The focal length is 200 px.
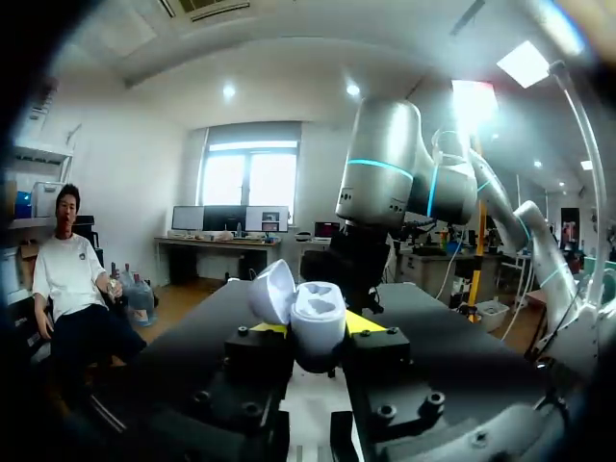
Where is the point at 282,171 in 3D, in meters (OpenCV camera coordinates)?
(-0.514, -0.945, 2.886)

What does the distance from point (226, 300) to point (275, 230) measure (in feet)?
6.691

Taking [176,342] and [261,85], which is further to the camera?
[261,85]

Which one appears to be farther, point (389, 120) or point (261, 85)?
point (261, 85)

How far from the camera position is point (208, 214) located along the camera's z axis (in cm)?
245.6

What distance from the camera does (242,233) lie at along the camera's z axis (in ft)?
8.021

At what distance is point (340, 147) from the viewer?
2806mm

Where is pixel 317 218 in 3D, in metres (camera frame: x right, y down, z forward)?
(0.001, -0.231, 2.860)

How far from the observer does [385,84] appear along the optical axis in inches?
71.90

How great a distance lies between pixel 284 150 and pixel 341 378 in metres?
3.071

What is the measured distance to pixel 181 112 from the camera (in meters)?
2.036

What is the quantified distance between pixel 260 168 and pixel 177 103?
1684 mm

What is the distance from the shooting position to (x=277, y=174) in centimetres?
288.9

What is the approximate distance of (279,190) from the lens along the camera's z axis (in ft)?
9.516

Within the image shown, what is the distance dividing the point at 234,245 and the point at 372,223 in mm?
2029

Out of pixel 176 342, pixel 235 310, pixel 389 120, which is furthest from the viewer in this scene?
pixel 235 310

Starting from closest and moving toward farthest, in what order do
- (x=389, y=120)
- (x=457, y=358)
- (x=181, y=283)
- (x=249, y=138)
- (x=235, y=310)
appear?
1. (x=389, y=120)
2. (x=457, y=358)
3. (x=235, y=310)
4. (x=181, y=283)
5. (x=249, y=138)

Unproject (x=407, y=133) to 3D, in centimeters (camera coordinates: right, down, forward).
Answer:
(11.4, -12.9, 21.4)

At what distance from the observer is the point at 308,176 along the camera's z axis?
2836 millimetres

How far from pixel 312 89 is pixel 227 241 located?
6.798 ft

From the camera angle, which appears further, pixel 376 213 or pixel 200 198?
pixel 200 198

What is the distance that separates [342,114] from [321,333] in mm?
3066

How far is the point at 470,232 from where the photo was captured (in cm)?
268.8
